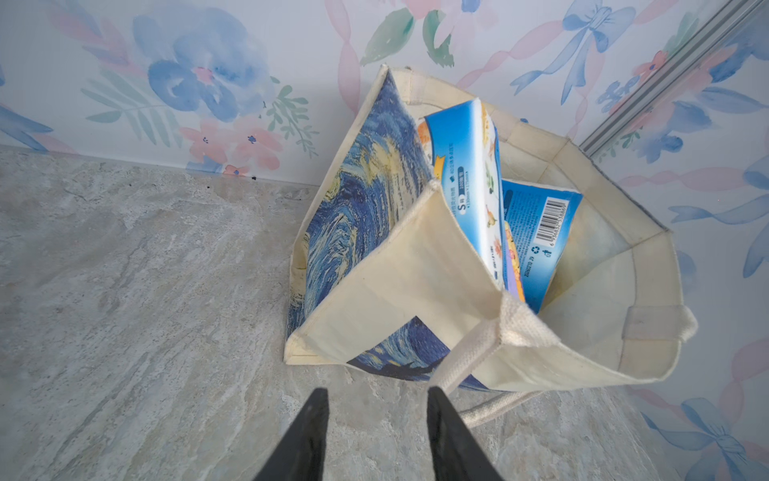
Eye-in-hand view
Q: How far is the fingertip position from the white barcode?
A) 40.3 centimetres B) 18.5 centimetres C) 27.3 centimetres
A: C) 27.3 centimetres
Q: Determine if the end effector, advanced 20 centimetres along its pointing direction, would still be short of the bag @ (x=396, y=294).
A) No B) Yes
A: A) No
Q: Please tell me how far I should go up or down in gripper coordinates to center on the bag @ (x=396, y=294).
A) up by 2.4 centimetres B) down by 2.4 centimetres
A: B) down by 2.4 centimetres
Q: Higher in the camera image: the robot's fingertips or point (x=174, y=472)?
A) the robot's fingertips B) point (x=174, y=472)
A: A) the robot's fingertips
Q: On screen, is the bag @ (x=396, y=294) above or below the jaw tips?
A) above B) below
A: A) above
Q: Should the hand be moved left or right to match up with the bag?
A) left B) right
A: B) right
